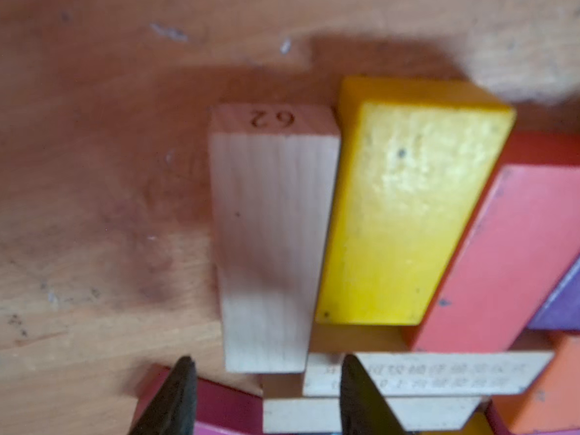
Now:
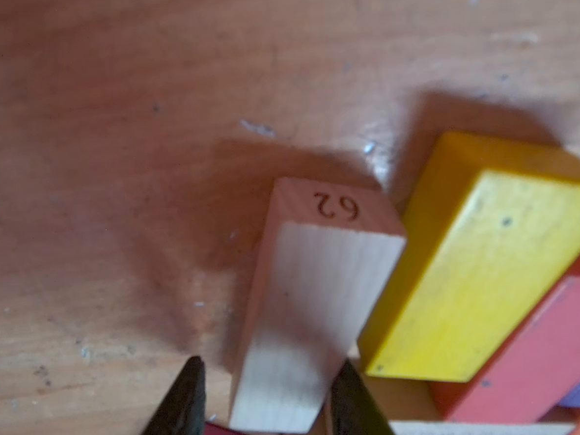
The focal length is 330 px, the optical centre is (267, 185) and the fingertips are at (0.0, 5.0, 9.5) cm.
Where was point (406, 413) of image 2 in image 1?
[370, 344]
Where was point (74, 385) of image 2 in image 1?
[49, 335]
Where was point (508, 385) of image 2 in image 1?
[468, 304]
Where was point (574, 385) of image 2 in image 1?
[540, 302]
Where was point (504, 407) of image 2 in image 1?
[470, 332]
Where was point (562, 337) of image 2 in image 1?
[513, 243]
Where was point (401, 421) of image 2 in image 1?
[366, 353]
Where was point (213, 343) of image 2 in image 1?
[174, 282]
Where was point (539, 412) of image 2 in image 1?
[509, 337]
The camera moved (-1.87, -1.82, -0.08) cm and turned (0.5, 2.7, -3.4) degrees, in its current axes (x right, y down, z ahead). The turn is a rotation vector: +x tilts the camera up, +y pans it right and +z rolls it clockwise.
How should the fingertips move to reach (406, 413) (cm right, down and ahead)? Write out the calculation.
Same point in image 1: (370, 344)
Lens distortion: small
Without the rotation = (370, 344) rotated by (-0.5, -2.7, 3.4) degrees = (344, 351)
Disparity in x = 344 − 406 = -62 px
Pixels from centre = 344 − 267 = 77 px
Depth = (focal length × move right − pixels from centre × move ahead) / disparity = (330 × (-1.87) − 77 × (-0.08)) / (-62) = (-617.1 − (-6.16)) / (-62) = -610.94 / (-62) = 9.9 cm
Right of the camera ≈ 4.1 cm
Down from the camera ≈ 6.4 cm
From the fingertips = (right, down, depth) − fingertips = (4.1, 6.4, 9.9) − (0.0, 5.0, 9.5) = (4.1, 1.4, 0.4) cm
Between the fingers? maybe
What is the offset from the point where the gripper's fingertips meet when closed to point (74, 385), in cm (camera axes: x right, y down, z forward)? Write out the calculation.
Same point in image 1: (49, 335)
Lens distortion: small
Without the rotation = (49, 335) rotated by (-0.5, -2.7, 3.4) degrees = (16, 329)
Disparity in x = 16 − 74 = -58 px
Pixels from centre = 16 − 267 = -251 px
Depth = (focal length × move right − pixels from centre × move ahead) / disparity = (330 × (-1.87) − (-251) × (-0.08)) / (-58) = (-617.1 − 20.08) / (-58) = -637.18 / (-58) = 11.0 cm
Right of the camera ≈ -6.5 cm
Down from the camera ≈ 6.3 cm
From the fingertips = (right, down, depth) − fingertips = (-6.5, 6.3, 11.0) − (0.0, 5.0, 9.5) = (-6.5, 1.3, 1.5) cm
Between the fingers? no
